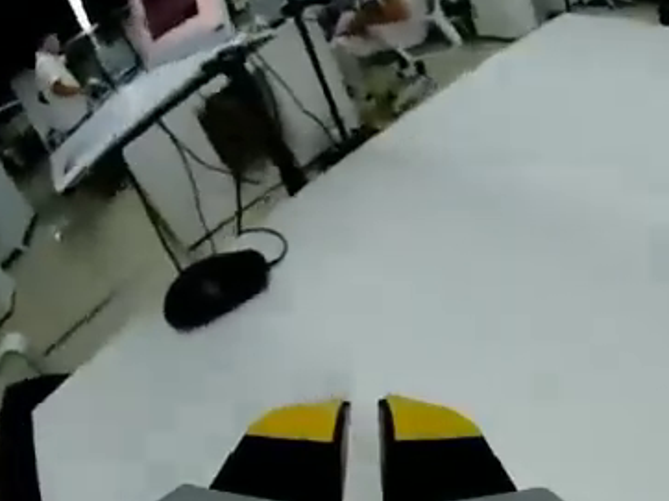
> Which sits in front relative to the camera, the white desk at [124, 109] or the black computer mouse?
The black computer mouse.
